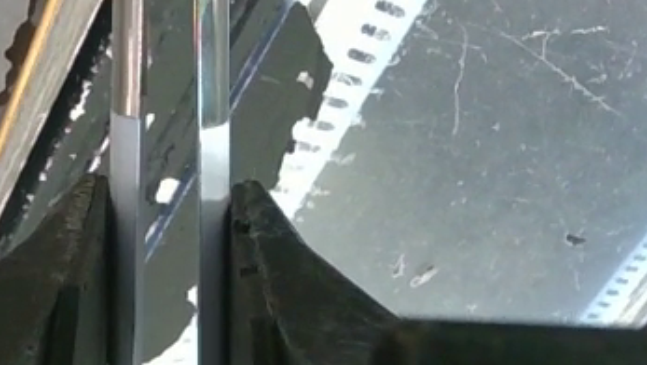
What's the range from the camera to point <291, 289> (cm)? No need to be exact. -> The camera sees point <291, 289> at a depth of 9cm.
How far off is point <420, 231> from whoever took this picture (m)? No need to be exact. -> The distance between the lens and point <420, 231> is 0.43m.
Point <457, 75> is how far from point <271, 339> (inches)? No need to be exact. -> The distance separating point <271, 339> and point <457, 75> is roughly 12in.
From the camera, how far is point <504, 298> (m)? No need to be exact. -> Along the camera's viewing axis, point <504, 298> is 0.54m out.
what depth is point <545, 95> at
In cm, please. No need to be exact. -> The camera is separated from point <545, 95> by 42cm.
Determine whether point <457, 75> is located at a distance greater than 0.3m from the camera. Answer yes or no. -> Yes.
